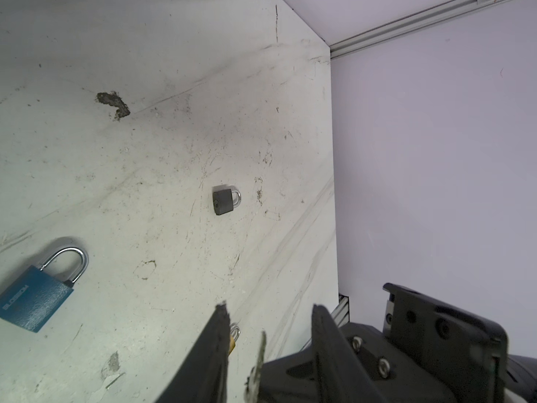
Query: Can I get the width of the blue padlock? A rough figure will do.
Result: 4 centimeters.
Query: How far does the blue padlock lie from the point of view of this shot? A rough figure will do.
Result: 19 centimeters.
